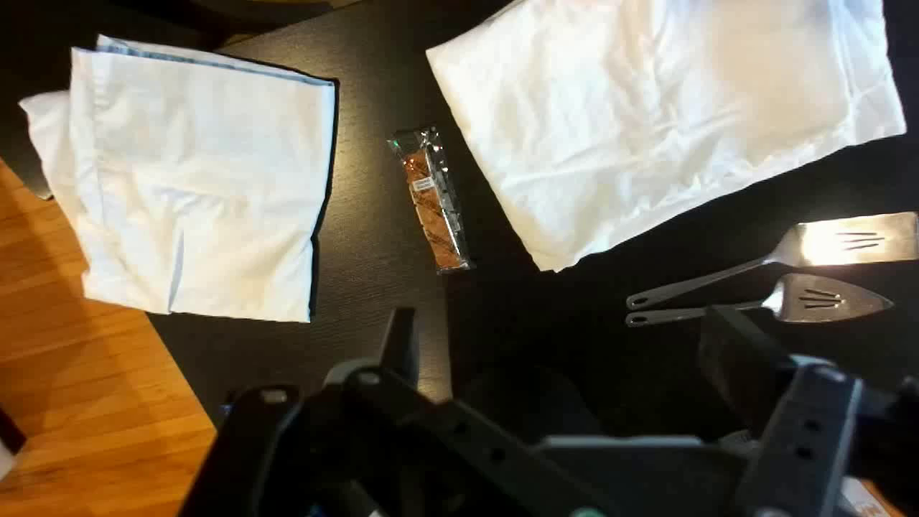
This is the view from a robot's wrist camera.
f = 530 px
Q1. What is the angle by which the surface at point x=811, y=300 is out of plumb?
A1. 84°

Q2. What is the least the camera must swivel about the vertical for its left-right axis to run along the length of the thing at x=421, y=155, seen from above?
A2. 74°

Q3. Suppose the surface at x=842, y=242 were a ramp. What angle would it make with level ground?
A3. 3°

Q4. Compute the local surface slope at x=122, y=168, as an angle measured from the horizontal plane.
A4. 6°

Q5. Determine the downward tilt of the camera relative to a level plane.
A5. 67°

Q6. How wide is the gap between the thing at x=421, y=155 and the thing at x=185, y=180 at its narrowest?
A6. 59 mm

